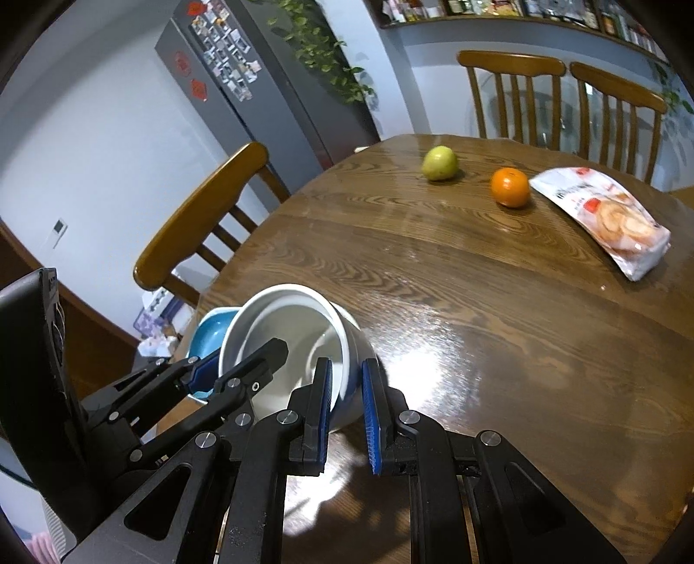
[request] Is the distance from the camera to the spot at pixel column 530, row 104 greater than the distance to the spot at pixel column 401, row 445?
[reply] yes
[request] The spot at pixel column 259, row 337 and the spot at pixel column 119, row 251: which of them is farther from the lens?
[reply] The spot at pixel column 119, row 251 is more distant.
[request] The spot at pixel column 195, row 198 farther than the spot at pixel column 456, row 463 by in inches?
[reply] Roughly 18.0 in.
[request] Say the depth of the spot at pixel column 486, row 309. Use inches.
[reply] It's about 10.2 in away.
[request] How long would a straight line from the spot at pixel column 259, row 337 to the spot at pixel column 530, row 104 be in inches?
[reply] Approximately 46.5 in.
